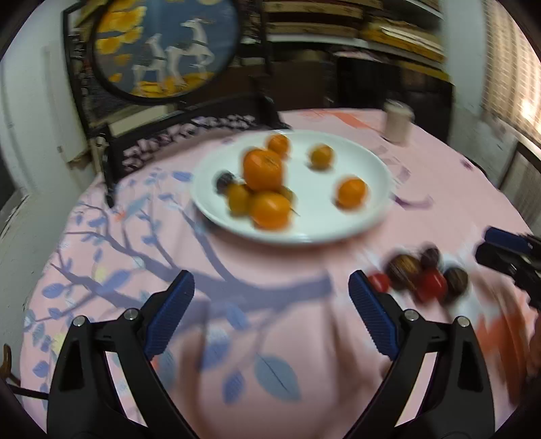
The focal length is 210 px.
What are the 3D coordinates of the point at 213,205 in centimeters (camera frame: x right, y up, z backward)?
(-6.6, 1.0, -23.4)

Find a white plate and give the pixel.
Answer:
[314,230]

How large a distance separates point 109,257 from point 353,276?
273mm

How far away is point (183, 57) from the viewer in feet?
0.907

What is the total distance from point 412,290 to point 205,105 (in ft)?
1.428

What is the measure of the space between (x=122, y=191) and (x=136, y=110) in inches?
36.87

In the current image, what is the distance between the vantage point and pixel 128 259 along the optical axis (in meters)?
0.201

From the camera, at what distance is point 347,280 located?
0.557ft

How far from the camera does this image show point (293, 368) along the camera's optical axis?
11.9 cm

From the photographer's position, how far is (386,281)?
0.141m

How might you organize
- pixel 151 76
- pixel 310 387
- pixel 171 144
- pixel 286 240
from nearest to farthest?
pixel 310 387, pixel 286 240, pixel 151 76, pixel 171 144

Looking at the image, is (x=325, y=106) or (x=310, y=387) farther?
(x=325, y=106)

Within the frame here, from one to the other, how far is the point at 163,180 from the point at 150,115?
2.979 feet

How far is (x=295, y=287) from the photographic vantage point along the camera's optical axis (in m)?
0.171

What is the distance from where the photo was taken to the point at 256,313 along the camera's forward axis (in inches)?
6.09

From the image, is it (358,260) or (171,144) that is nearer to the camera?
(358,260)

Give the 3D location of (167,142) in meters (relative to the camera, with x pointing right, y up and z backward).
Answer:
(-0.206, 0.143, -0.361)

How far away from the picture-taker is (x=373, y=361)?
113 mm
